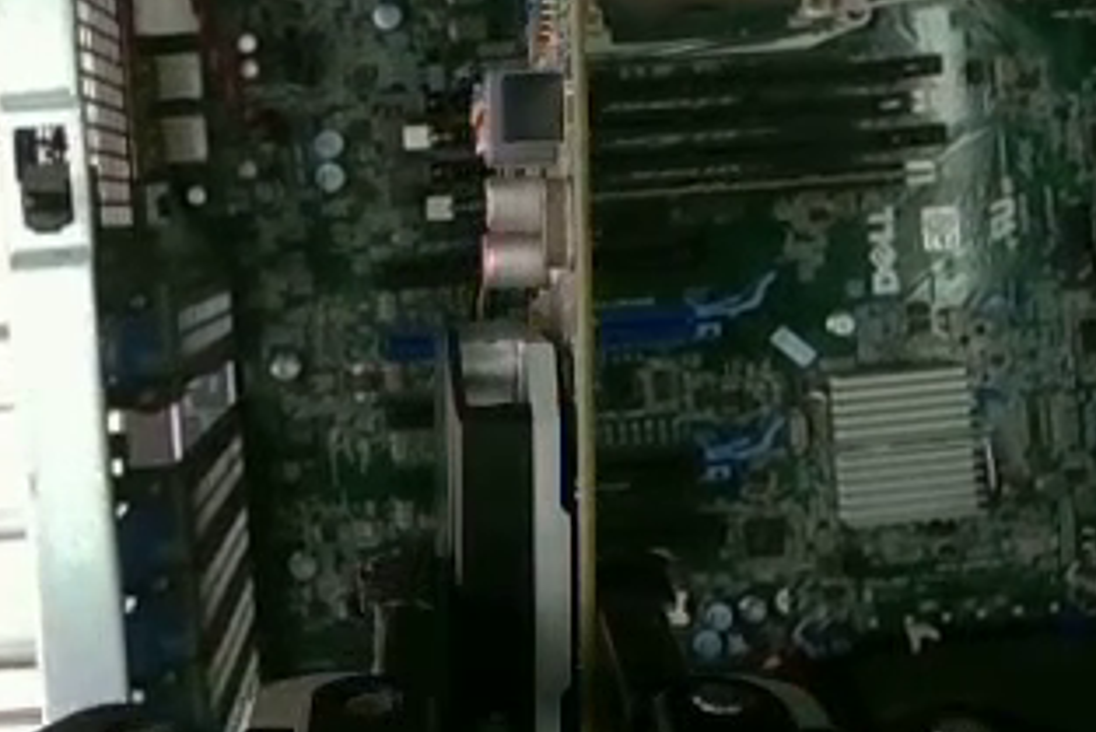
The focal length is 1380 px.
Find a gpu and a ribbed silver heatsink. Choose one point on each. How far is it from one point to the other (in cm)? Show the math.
Gpu: pixel (519, 478), depth ≈ 14.5 cm
Ribbed silver heatsink: pixel (901, 443), depth ≈ 40.6 cm
Offset in the image plane ≈ 13.3 cm
Depth offset = 40.6 − 14.5 = 26.1 cm
Straight-line distance = √(offset in the image plane² + depth offset²) = √(13.3² + 26.1²) = 29.3 cm
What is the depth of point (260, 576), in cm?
40.4
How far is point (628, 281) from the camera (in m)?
0.409
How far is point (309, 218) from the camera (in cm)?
40.8
